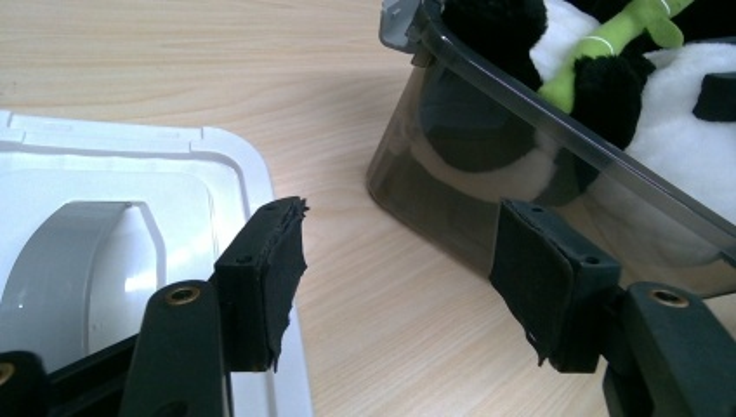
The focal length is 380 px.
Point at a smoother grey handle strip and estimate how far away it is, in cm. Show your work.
Position in the image: (44, 303)
Edge pixels: (15, 265), (88, 286)
Size in the image = sqrt((88 - 15)**2 + (286 - 265)**2) = 76 px
Actual size ~ 2.5 cm
Depth = focal length * actual size / size in the image = 380 * 2.5 / 76 = 12.5 cm
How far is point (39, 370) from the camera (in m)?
0.054
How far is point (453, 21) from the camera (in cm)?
20.2
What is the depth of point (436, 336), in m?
0.228
